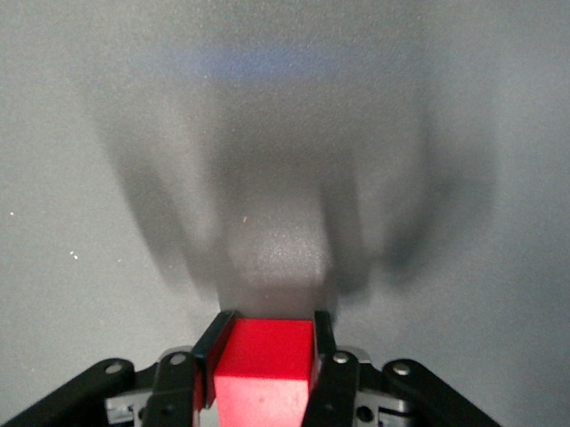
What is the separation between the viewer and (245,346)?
13.3cm

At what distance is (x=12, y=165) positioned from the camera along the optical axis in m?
0.13

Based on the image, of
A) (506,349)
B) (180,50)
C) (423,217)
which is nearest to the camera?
(180,50)

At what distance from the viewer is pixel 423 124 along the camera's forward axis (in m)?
0.12

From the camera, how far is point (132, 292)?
0.495ft

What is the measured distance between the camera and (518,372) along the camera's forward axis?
0.528 ft

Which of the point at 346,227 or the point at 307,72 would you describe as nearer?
the point at 307,72

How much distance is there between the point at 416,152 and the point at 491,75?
0.108 feet

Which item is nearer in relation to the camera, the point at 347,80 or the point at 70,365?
the point at 347,80

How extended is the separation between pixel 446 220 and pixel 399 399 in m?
0.07

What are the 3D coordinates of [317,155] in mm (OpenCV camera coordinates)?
(11, -21, 123)

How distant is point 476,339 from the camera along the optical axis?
0.15 meters

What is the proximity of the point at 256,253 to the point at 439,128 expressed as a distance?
0.08 m

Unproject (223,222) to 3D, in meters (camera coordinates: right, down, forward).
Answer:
(-0.025, 0.003, 0.136)

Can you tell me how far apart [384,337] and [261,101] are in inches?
4.52

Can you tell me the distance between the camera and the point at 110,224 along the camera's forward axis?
138mm

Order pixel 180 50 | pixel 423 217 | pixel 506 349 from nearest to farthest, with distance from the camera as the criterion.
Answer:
pixel 180 50 → pixel 423 217 → pixel 506 349

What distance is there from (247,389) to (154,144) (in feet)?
0.30

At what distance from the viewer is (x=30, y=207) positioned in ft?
0.45

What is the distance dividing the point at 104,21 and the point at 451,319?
6.86 inches

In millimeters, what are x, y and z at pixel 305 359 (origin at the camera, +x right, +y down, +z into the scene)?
(6, 53, 125)

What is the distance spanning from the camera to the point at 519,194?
0.414 ft
